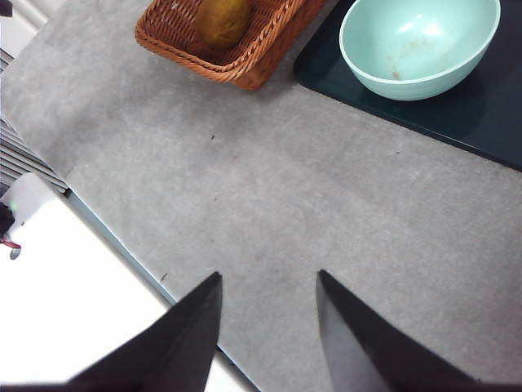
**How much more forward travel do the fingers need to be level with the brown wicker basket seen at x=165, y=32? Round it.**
15 in

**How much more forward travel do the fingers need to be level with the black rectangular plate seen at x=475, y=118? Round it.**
8 in

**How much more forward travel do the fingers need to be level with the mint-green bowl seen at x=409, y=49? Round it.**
11 in

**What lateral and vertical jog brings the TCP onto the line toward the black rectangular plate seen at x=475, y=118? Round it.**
7 in right / 1 in up

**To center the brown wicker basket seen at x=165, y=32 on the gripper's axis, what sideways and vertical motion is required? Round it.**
5 in left / 4 in up

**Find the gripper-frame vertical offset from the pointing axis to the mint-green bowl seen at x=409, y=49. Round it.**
3 in up

